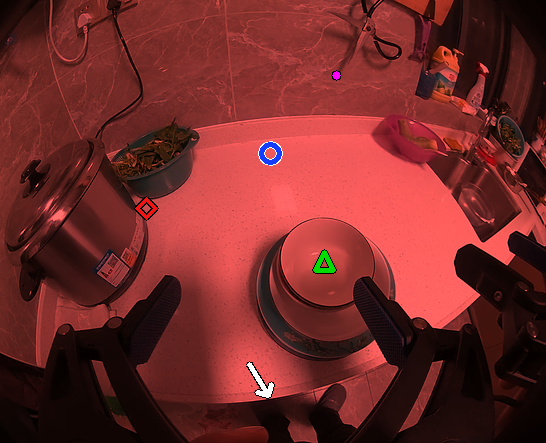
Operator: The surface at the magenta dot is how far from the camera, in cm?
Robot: 52.5
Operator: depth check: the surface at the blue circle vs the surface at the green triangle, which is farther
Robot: surface at the blue circle
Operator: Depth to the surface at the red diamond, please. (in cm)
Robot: 46.9
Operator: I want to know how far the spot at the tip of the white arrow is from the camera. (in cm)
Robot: 24.4
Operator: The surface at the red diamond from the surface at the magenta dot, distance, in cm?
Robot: 67.5
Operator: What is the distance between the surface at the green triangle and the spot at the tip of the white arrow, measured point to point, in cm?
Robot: 23.1
